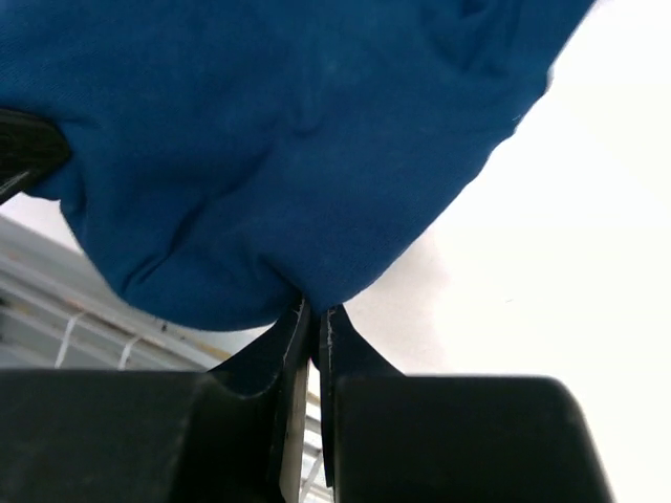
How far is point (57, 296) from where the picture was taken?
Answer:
305 mm or so.
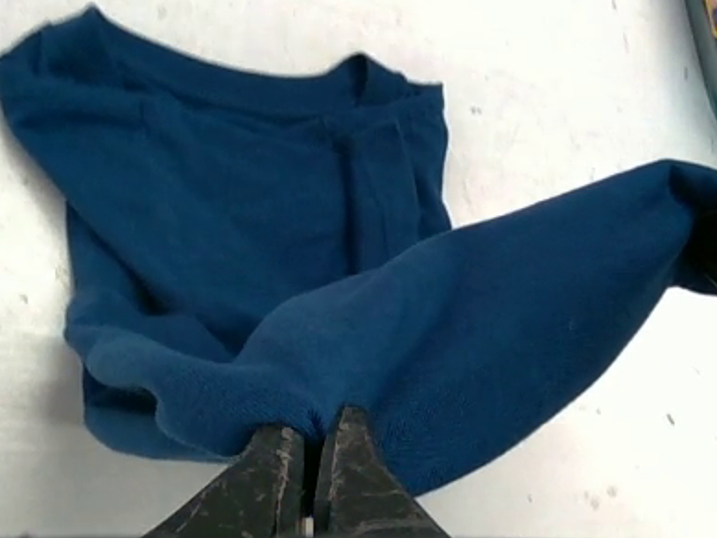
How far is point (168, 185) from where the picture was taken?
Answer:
344 mm or so.
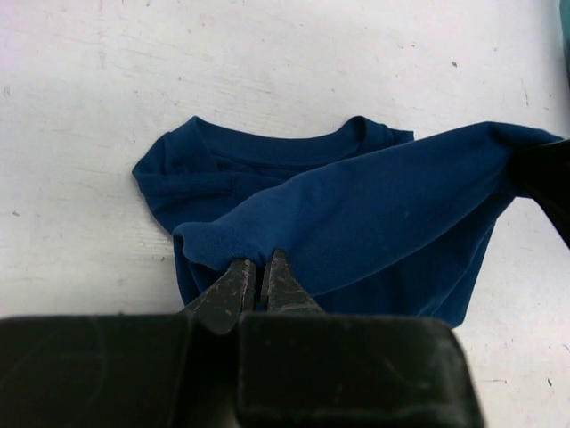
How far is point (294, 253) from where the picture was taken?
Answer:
160 mm or so.
